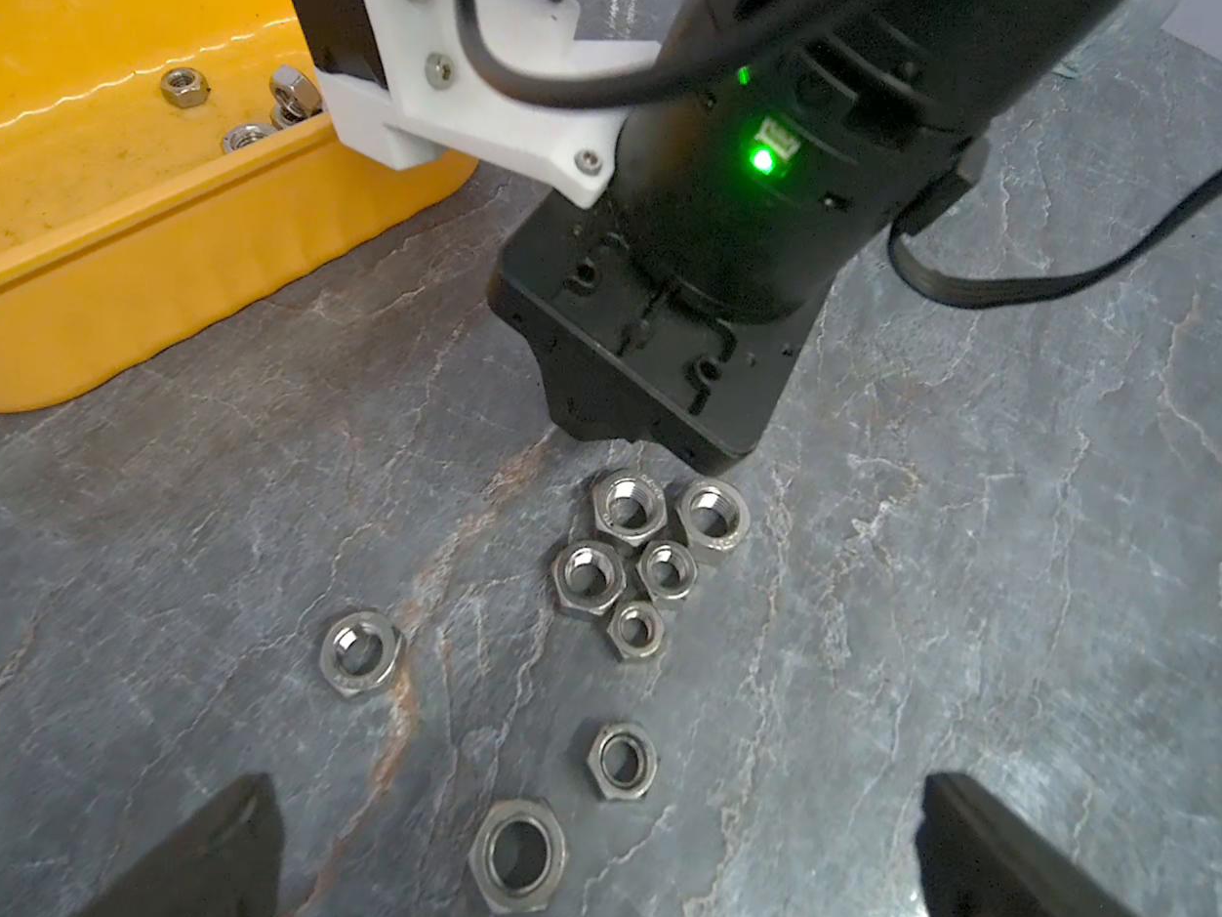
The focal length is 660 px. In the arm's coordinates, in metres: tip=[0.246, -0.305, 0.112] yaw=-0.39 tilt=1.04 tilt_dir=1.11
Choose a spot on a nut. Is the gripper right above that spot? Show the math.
Nut: at (520, 855)
Spot straight below the gripper: (551, 842)
Offset right in the picture: about -0.008 m
Offset up in the picture: about -0.003 m
Picture right, in the arm's axes = (cos(yaw), sin(yaw)) = (cos(-0.39), sin(-0.39)) = (0.925, -0.380)
Picture up, in the arm's axes = (-sin(yaw), cos(yaw)) = (0.380, 0.925)
Move = offset right * picture right + offset up * picture up = -0.008 * (0.925, -0.380) + (-0.003) * (0.380, 0.925) = (-0.009, 0.000) m
New position = tip + move = (0.246, -0.305) + (-0.009, 0.000) = (0.237, -0.305) m
Distance to move = sqrt((-0.009)^2 + 0.000^2) = 0.009 m
Lined up (within 0.02 m)? 0.009 < 0.02, so yes
